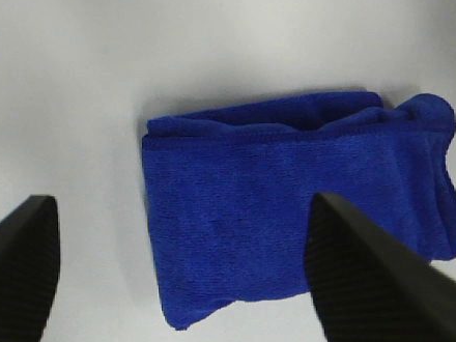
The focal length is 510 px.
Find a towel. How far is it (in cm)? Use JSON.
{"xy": [298, 206], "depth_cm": 26.4}
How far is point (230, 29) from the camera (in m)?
0.305
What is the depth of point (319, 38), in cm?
31.9
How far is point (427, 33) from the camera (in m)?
0.337
